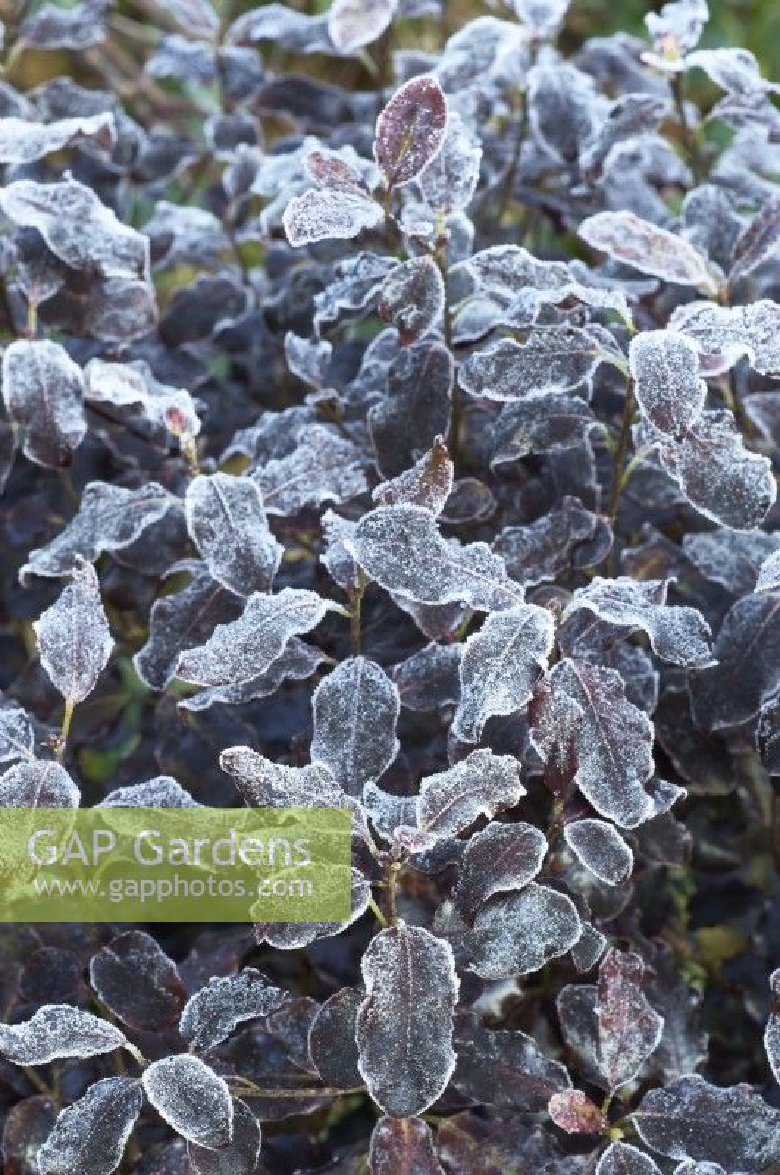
Give me the width of the green stem at (622, 451), please. Report lengths in cm. Answer in a sentence.
The real width of the green stem at (622, 451) is roughly 0.2 cm.
How far from the camera would you say the green stem at (622, 451) is in cm? Answer in a sentence.
The range from the camera to the green stem at (622, 451) is 49.8 cm.
